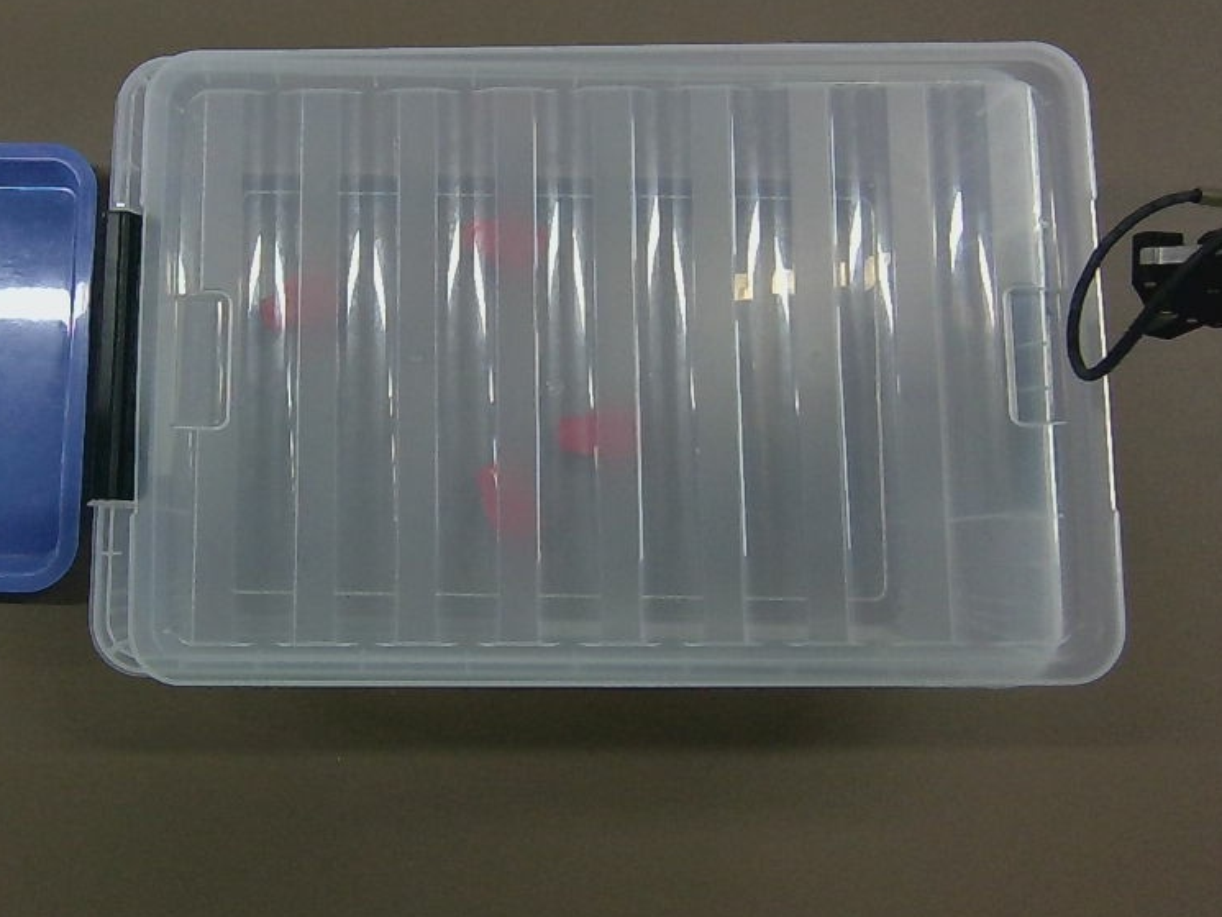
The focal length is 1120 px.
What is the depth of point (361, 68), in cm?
70.3
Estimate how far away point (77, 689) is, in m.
0.84
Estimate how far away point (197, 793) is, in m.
0.82
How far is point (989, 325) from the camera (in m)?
0.68
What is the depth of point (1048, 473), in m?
0.67
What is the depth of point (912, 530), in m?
0.67
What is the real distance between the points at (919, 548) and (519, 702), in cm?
31.6
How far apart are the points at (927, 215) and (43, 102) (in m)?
0.65
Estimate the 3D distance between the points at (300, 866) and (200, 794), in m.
0.09
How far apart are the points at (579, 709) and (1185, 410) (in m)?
0.51
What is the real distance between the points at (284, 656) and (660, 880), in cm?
35.2
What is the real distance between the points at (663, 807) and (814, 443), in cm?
31.4
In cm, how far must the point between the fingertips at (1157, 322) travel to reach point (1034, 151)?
12.5
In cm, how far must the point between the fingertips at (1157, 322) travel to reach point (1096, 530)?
12.6
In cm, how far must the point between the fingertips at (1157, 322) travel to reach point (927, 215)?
14.0
